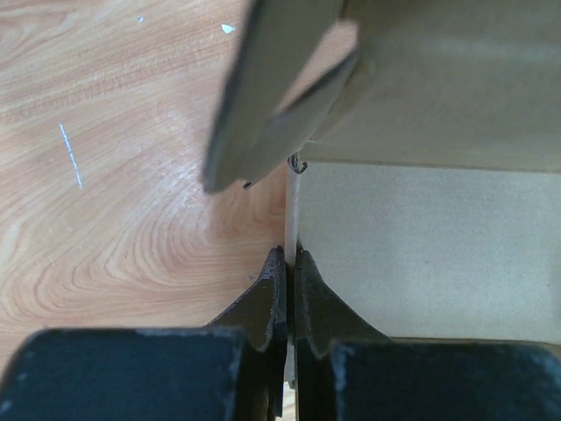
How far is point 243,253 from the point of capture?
0.152 metres

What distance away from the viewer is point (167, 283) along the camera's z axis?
0.153 m

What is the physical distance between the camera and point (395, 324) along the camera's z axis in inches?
6.29

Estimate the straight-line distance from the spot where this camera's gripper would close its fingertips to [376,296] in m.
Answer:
0.040

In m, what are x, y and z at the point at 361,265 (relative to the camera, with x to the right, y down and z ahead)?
(0.033, 0.022, 0.153)

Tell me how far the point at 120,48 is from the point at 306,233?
0.092 meters

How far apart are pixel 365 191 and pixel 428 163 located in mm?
26

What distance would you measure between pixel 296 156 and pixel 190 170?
4.0 centimetres

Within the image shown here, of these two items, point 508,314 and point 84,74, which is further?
point 508,314

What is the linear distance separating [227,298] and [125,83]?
0.089 metres

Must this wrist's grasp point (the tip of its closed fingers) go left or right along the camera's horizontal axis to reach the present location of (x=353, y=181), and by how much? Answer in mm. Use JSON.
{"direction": "right", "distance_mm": 24}

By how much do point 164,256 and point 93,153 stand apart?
0.150 ft

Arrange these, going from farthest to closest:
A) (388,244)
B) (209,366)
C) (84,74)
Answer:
(388,244), (84,74), (209,366)

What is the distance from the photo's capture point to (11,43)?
12.7 cm

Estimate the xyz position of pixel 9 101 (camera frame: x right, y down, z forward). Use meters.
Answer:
(-0.092, -0.037, 0.131)

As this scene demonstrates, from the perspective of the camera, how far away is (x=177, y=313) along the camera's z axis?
157 mm

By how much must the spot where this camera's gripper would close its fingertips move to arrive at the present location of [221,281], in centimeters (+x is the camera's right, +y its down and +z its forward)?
(-2.8, 1.0, 0.6)

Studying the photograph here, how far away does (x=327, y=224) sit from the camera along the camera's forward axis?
14.9cm

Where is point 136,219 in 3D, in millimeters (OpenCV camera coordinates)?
(-54, 3, 145)

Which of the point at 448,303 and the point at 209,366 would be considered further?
the point at 448,303

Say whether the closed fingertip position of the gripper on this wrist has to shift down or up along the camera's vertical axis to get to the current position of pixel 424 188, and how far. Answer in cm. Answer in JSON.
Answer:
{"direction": "up", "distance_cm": 2.8}

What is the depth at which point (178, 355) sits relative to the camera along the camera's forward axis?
0.107 ft

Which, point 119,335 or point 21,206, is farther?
point 21,206

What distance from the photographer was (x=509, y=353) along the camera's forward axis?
0.032m

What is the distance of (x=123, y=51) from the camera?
0.129m

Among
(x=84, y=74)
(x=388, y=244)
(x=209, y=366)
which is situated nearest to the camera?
(x=209, y=366)

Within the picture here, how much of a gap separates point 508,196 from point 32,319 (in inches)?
7.74
